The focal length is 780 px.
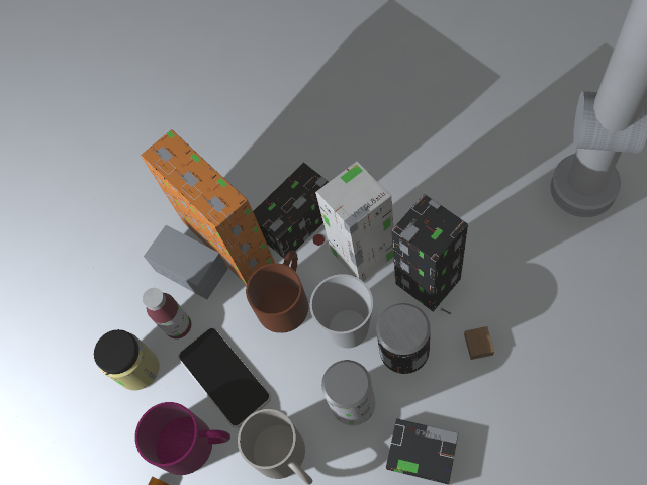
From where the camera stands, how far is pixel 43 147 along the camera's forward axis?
138.4 cm

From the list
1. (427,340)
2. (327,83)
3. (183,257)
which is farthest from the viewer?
(327,83)

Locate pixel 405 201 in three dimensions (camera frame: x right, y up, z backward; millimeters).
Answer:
(134, 67, -1260)

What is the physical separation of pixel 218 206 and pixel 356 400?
12.41 inches

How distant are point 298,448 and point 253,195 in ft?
1.444

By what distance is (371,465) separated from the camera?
1.095 m

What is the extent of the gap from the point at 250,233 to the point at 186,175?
0.406 feet

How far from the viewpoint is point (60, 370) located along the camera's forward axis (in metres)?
1.207

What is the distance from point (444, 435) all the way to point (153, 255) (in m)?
0.513

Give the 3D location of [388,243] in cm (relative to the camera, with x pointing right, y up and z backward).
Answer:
(9.8, -0.1, -116.0)

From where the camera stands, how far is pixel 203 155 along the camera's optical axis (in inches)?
52.75

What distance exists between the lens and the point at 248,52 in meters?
1.421

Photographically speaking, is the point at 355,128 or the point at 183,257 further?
the point at 355,128

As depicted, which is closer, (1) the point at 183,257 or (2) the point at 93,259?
(1) the point at 183,257

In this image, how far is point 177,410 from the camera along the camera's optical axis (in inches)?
43.79

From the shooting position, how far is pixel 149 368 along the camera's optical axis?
3.753ft

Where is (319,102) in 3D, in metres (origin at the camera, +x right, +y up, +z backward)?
(-0.006, 0.245, -1.358)

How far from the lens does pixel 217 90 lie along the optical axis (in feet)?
4.570

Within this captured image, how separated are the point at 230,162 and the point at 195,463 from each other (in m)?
0.507

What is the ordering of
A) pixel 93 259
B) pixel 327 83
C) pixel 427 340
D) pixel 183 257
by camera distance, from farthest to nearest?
pixel 327 83 → pixel 93 259 → pixel 183 257 → pixel 427 340

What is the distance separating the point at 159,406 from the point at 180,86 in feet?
1.995

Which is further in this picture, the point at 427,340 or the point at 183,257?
the point at 183,257

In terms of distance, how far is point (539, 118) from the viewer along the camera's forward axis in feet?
4.250
